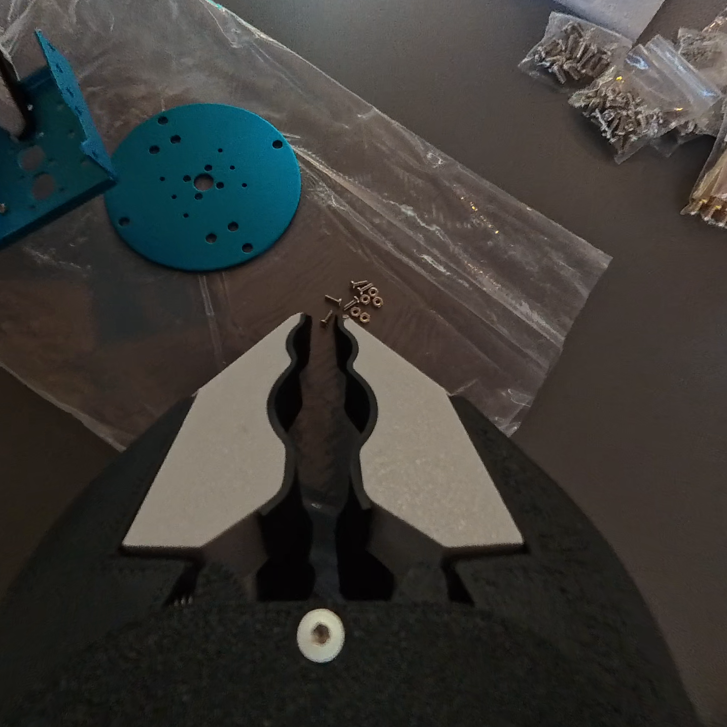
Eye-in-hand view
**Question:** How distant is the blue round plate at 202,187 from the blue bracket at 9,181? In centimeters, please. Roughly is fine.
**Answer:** 7 cm.

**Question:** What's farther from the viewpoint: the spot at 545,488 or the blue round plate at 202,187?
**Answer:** The blue round plate at 202,187.

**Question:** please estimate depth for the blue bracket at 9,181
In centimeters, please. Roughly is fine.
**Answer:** 10 cm.

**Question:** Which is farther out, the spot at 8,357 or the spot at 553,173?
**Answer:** The spot at 553,173.

